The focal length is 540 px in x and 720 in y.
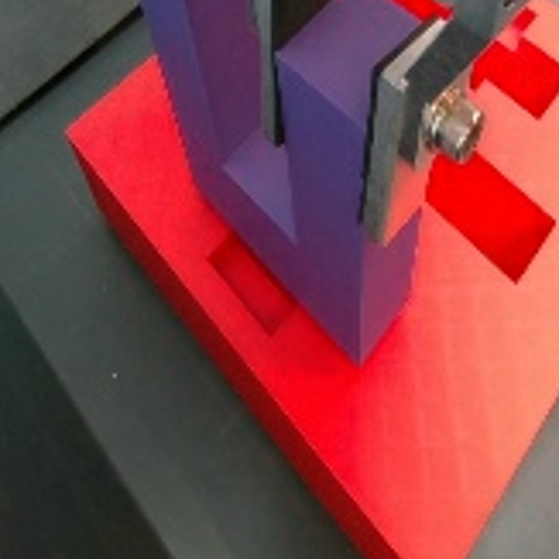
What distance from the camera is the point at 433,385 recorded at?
0.208 m

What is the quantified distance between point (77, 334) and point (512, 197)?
22.5 cm

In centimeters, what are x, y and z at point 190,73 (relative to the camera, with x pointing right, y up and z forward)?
(-3.1, 5.4, 18.7)

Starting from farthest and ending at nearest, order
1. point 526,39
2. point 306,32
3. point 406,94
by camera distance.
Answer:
point 526,39 > point 306,32 > point 406,94

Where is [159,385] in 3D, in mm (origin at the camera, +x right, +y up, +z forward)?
(-60, -40, 272)

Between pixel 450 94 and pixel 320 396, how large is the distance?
120mm

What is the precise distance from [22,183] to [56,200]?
0.026 m

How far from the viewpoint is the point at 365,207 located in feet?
0.444

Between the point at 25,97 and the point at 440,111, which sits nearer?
the point at 440,111

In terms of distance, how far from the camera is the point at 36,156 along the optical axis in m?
0.337

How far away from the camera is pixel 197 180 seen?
238 millimetres

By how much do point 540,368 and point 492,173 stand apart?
0.078 metres

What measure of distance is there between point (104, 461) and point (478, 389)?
17.0 centimetres

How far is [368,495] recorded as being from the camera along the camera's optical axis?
0.194m

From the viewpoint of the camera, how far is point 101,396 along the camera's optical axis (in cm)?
27.2

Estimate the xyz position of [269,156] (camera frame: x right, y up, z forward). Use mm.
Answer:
(-4, 36, 210)

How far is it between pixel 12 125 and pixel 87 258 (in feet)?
0.331

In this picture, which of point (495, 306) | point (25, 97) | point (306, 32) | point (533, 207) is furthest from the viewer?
point (25, 97)

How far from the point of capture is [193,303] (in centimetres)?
23.6

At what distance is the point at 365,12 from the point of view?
13.7 cm

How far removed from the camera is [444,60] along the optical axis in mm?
107

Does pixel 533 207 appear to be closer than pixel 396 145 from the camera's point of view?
No

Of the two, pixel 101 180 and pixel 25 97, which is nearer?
pixel 101 180
